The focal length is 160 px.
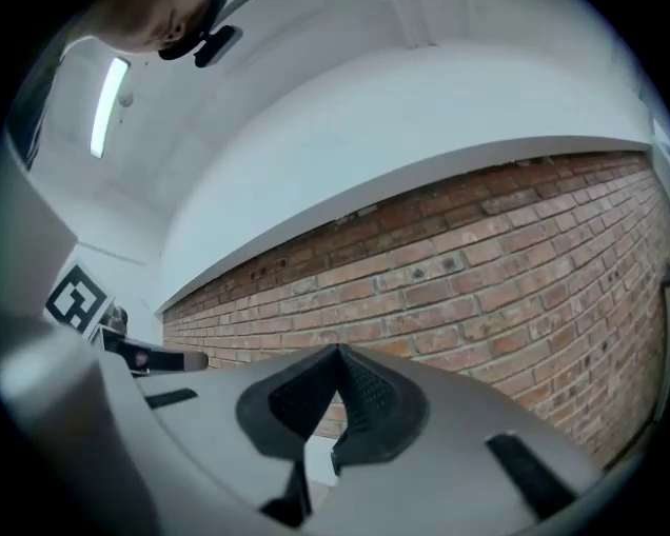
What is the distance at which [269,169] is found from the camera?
0.601 m

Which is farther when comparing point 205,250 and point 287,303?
point 205,250

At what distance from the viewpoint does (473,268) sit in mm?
330

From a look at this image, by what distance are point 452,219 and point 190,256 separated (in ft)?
4.481

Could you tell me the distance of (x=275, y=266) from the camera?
2.075 ft

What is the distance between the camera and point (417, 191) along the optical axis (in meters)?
0.442

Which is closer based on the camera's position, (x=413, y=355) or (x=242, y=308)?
(x=413, y=355)

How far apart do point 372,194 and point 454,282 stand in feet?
1.042

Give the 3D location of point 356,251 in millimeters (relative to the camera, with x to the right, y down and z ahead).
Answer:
(67, -52, 488)

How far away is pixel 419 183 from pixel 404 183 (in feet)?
0.164

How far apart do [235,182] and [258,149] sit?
9.68 inches

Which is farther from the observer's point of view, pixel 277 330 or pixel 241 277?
pixel 241 277

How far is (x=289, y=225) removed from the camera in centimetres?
48.7

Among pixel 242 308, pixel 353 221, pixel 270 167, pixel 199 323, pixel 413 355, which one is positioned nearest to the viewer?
pixel 413 355

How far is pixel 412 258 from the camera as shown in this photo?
408mm

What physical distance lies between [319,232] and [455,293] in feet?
1.534

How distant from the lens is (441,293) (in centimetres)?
35.4

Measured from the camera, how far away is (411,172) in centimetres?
34.4

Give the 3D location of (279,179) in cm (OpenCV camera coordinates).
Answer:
(-20.6, -32.9, 53.3)

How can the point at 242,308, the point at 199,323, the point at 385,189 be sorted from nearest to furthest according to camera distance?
the point at 385,189, the point at 242,308, the point at 199,323

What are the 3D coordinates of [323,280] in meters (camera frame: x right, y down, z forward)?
(-0.036, 0.041, 0.515)

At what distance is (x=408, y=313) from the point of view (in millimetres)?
379

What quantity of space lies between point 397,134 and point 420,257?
0.357 m
